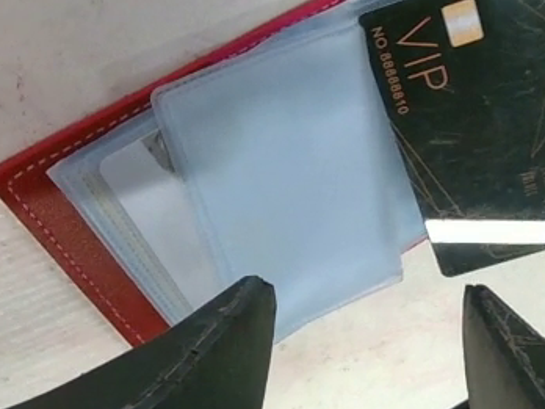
Checking: how far is point (154, 259) from my camera right now?
roughly 19.0 cm

What is the Euclidean distance between point (523, 334) and point (185, 16)?
roughly 10.9 cm

does point (395, 2) exceed 9 cm in distance from the camera
(Y/N)
Y

